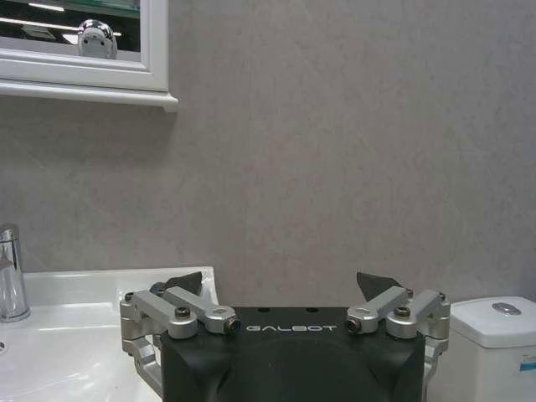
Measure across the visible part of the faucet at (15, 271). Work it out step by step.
True size ≈ 19.1 cm
Edges: (15, 224), (15, 321)
Apparent size = 321 - 224 = 97 px
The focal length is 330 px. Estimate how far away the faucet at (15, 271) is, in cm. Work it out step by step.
Depth = focal length * true size / apparent size = 330 * 19.1 / 97 = 65.0 cm
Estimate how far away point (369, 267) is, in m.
0.872
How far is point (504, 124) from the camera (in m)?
0.883
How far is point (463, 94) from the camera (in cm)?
84.0
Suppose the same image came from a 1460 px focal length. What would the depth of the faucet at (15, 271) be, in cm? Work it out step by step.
Depth = focal length * true size / apparent size = 1460 * 19.1 / 97 = 287.5 cm
